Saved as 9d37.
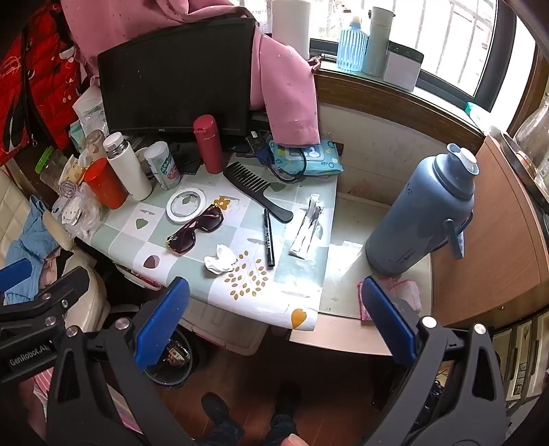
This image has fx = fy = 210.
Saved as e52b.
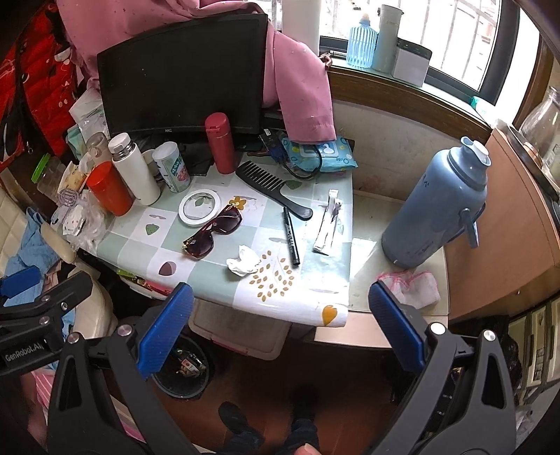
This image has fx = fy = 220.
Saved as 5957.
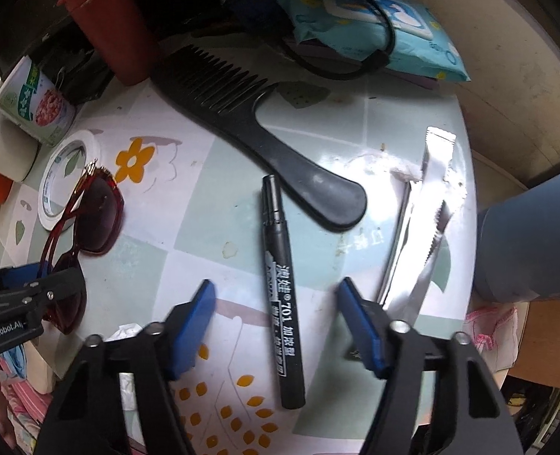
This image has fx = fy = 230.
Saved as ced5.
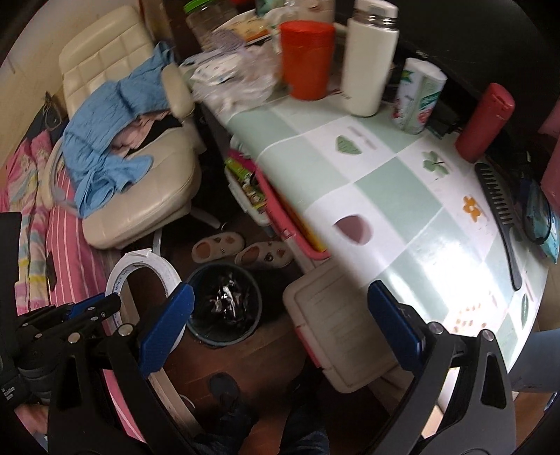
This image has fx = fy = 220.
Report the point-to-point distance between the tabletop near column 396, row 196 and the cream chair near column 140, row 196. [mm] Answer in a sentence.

I'd say 659 mm.

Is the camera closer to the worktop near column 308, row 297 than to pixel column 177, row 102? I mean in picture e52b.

Yes.

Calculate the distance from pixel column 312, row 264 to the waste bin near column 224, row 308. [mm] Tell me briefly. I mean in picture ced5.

Just about 396 mm.

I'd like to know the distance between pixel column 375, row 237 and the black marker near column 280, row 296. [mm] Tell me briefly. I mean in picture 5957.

Approximately 65 mm.

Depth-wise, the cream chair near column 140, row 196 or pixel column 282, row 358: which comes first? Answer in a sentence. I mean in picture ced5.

The cream chair near column 140, row 196 is nearer.

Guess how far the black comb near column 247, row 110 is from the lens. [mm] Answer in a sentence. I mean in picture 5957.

It's about 146 mm away.

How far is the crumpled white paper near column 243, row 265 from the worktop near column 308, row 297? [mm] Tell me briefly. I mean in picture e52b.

approx 130 mm

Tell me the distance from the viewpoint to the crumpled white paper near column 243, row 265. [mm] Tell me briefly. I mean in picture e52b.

Approximately 388 mm.

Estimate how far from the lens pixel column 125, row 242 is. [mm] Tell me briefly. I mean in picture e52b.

Somewhere near 427 mm.

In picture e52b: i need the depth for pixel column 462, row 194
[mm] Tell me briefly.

Somewhere near 286 mm.

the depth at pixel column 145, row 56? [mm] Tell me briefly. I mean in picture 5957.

Roughly 147 mm.

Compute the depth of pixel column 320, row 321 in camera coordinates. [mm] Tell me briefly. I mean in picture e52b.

340 mm or so.

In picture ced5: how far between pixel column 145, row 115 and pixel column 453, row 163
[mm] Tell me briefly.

About 927 mm.

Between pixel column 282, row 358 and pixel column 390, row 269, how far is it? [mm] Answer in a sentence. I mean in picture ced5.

The distance is about 783 mm.

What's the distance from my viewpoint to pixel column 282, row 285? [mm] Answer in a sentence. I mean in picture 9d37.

That's 382 mm.

